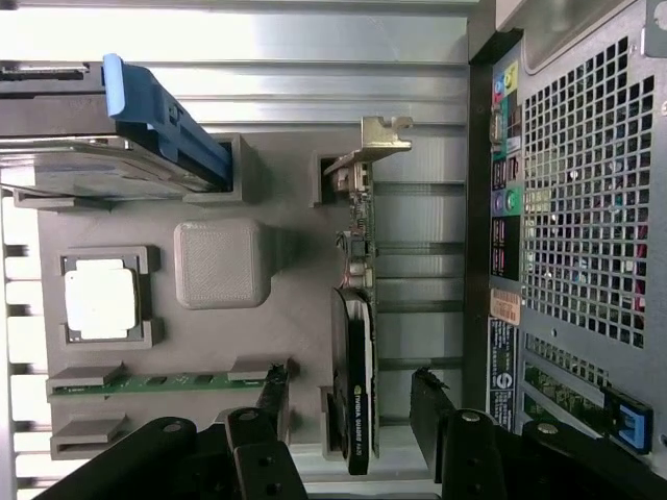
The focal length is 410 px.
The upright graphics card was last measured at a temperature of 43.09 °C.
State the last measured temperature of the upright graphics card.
43.09 °C
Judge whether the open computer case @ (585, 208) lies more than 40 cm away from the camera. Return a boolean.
False
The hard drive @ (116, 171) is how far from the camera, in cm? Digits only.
16.4
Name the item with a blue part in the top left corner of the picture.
It is a hard drive in a caddy.
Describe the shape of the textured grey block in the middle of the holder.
It is roughly square with rounded corners.
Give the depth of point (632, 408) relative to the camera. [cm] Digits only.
14.1
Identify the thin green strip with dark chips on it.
It is a computer memory stick.
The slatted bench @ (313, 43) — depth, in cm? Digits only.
27.1
